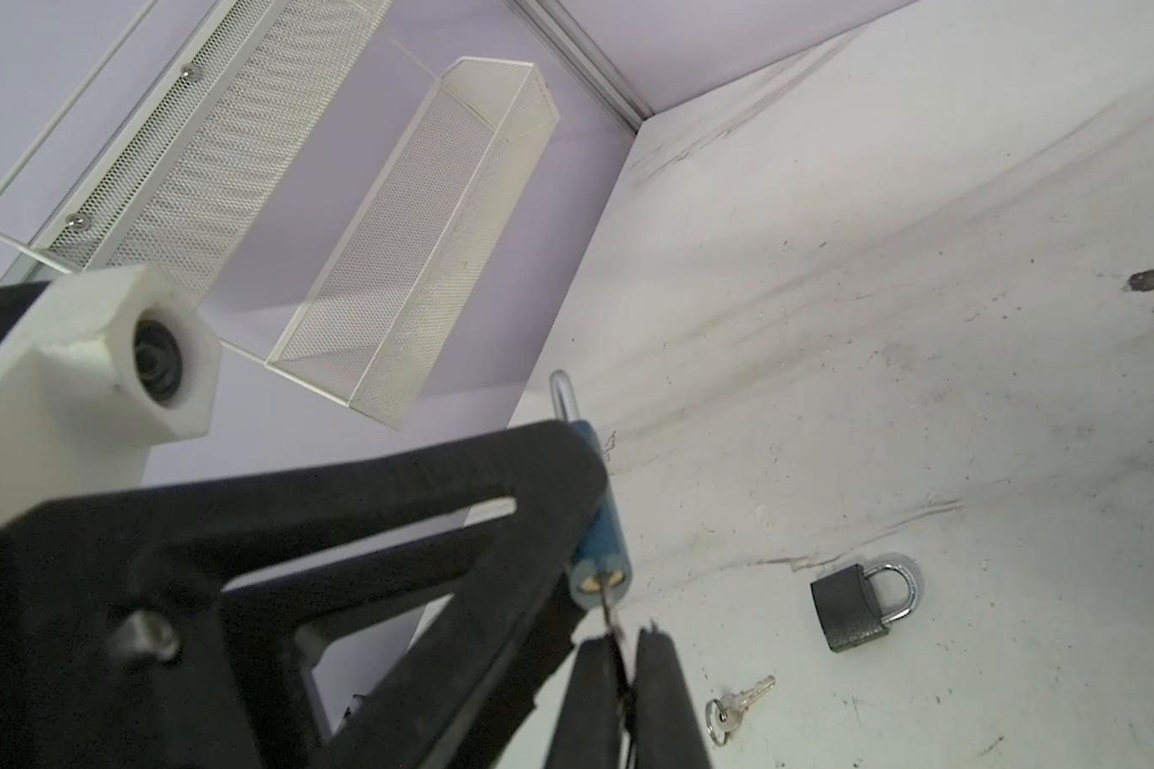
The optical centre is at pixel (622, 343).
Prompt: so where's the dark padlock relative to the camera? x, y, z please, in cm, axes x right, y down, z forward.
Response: (11.4, 12.8, 27.9)

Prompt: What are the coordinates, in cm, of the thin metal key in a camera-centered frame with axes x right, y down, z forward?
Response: (5.7, 19.2, 31.2)

